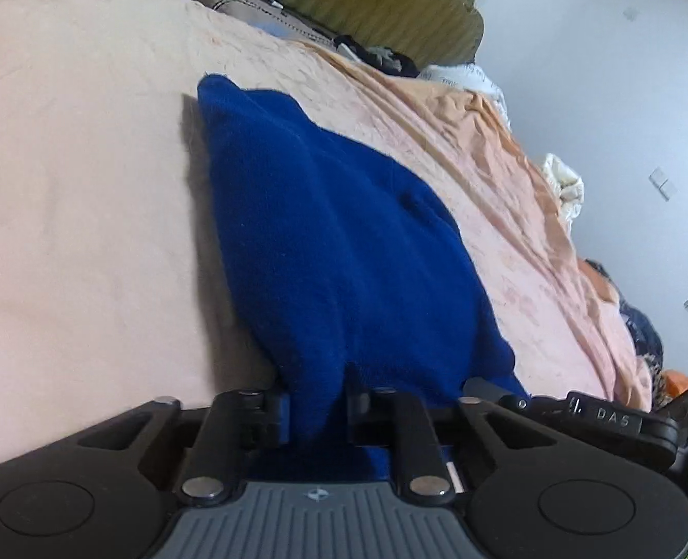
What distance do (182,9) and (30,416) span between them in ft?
1.710

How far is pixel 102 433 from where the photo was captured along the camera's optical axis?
2.76 inches

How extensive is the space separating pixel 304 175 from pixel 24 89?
17.7cm

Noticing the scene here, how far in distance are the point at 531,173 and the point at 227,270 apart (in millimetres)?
828

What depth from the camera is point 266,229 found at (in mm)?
166

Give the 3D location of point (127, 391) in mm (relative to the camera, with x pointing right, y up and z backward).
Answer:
(-70, -37, -108)

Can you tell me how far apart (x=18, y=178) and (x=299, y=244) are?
0.432ft

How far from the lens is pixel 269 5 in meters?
1.056

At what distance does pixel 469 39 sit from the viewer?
65.41 inches

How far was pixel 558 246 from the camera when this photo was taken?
2.216ft

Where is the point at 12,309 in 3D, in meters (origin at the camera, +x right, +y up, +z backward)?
(-0.109, -0.010, -0.092)

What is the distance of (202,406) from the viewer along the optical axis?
124 mm

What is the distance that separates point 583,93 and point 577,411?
2.309 meters

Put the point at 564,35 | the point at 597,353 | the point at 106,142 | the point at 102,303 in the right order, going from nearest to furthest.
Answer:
the point at 102,303, the point at 106,142, the point at 597,353, the point at 564,35

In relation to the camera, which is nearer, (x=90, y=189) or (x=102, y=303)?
(x=102, y=303)

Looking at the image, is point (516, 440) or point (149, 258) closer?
point (516, 440)

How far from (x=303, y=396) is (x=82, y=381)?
7.5cm

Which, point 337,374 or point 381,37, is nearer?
point 337,374

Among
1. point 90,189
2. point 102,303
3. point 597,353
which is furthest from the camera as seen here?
point 597,353

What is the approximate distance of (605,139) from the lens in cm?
166.9

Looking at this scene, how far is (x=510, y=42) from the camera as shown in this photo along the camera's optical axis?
1786 mm

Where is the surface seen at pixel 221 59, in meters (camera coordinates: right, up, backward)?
(-0.122, 0.228, -0.336)

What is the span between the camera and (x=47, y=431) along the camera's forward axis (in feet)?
0.265
